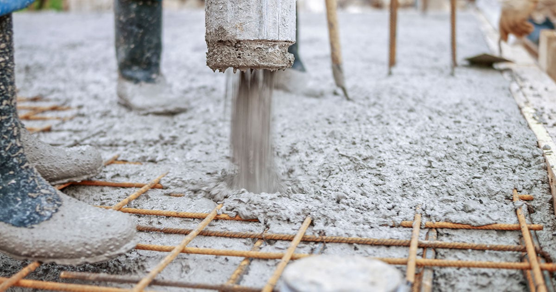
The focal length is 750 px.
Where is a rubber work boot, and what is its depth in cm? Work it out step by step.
Pixel: (60, 160)
Endpoints: (23, 148), (99, 170)
Size in pixels = √((99 - 23)² + (170 - 148)²) = 79 px
Actual size ≈ 16.0 cm
Depth = focal length · actual size / size in pixels = 750 · 16.0 / 79 = 151.9 cm
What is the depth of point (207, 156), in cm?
169.5
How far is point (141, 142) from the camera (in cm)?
181.1
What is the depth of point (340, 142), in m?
1.645
